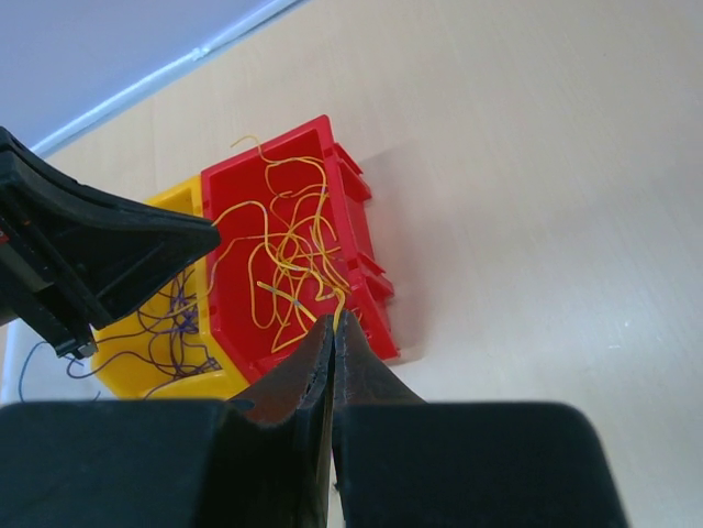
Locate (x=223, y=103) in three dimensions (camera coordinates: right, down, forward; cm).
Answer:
(-14.9, -18.6, 49.3)

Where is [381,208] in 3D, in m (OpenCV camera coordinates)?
(0.024, -0.051, 0.374)

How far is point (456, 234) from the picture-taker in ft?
1.12

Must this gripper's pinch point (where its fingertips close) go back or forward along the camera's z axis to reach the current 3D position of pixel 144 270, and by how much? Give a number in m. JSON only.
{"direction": "forward", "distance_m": 0.093}

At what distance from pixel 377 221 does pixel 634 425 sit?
23.1cm

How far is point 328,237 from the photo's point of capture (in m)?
0.38

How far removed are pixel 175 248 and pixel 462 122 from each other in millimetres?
252

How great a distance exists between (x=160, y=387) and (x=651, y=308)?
1.180 feet

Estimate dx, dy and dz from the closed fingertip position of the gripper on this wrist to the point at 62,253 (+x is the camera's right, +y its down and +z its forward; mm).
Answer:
(-128, -25, 47)

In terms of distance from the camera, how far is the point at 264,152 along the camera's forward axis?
0.34 m

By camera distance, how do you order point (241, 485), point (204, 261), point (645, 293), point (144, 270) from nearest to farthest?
point (241, 485)
point (144, 270)
point (645, 293)
point (204, 261)

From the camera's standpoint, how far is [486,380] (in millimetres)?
304

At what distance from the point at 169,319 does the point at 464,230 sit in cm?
28.1

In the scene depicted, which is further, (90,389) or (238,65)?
(238,65)

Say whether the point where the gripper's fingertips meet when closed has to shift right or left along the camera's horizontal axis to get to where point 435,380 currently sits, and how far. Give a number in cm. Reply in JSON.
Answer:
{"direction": "right", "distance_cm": 6.5}

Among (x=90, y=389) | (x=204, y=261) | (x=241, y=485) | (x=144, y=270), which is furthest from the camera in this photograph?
(x=90, y=389)

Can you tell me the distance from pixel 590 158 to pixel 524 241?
0.08m

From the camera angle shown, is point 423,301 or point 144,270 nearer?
point 144,270

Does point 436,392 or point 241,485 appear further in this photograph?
point 436,392

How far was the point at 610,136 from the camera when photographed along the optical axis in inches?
12.35

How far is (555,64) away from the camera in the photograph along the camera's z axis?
346mm

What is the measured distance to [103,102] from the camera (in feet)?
1.94

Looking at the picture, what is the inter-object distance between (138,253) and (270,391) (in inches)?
7.26

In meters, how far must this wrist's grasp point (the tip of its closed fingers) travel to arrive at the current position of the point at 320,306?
0.22

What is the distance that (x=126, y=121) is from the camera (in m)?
0.56

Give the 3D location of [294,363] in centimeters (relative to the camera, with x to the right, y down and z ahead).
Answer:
(-1.3, 2.2, 9.8)

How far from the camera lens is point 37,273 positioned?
186mm
